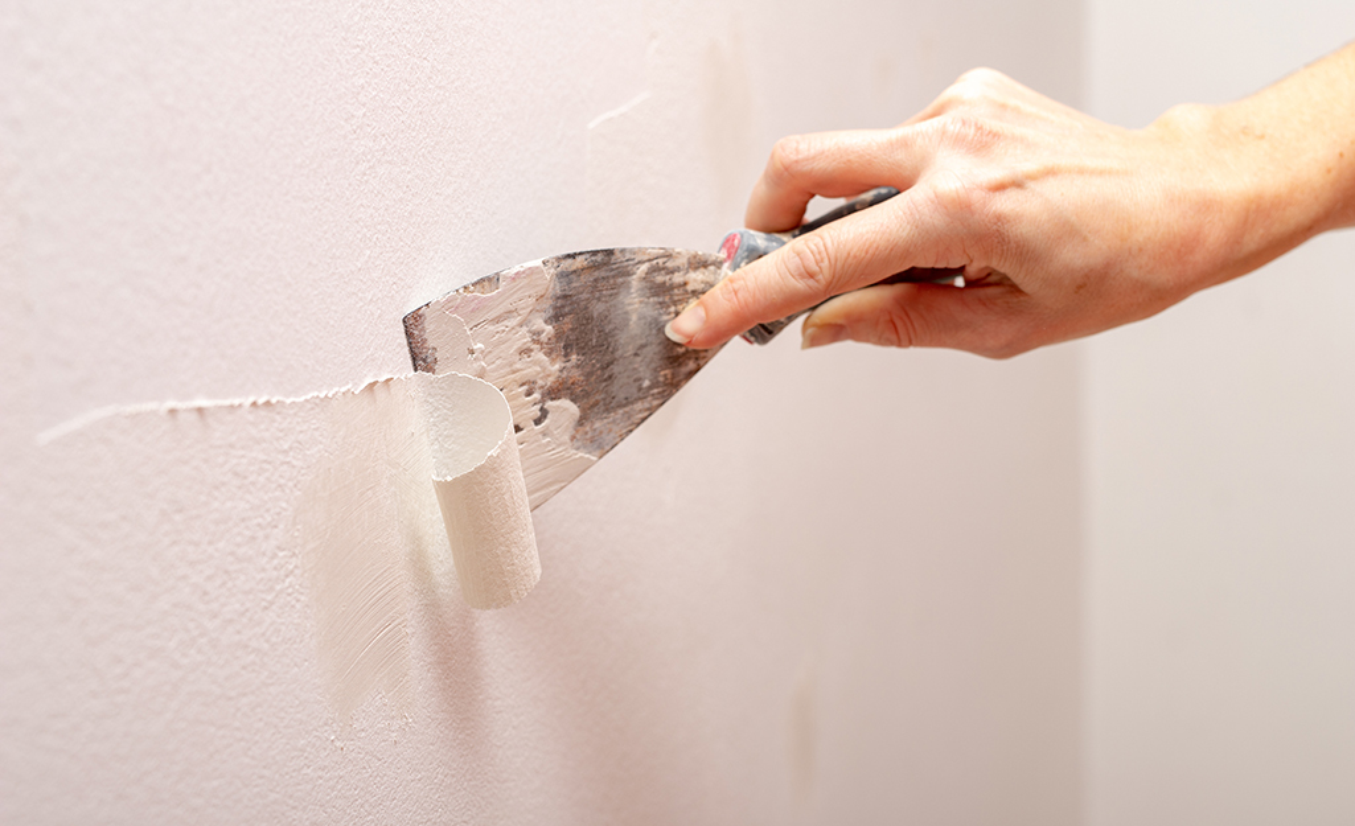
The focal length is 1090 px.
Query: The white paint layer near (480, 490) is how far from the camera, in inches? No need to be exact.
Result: Roughly 11 inches from the viewpoint.
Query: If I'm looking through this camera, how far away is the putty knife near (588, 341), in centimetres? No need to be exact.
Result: It's roughly 32 centimetres from the lens.
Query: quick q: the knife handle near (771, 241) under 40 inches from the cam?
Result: Yes
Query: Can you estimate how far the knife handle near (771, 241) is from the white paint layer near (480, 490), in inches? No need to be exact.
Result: Approximately 6 inches.
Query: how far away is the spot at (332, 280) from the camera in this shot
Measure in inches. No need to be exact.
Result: The camera is 11 inches from the spot at (332, 280).
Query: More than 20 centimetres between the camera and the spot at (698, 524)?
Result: Yes
